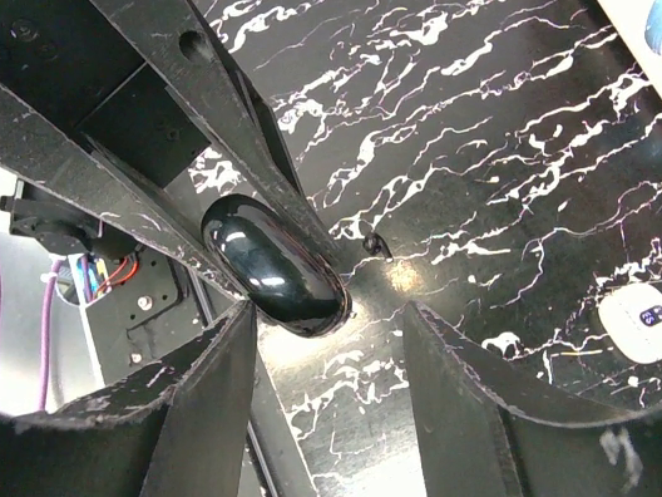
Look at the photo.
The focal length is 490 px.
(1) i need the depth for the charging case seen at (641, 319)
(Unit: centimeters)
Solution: Approx. 35.6 cm
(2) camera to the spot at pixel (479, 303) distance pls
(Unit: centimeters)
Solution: Approx. 40.2 cm
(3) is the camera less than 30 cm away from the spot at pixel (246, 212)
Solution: Yes
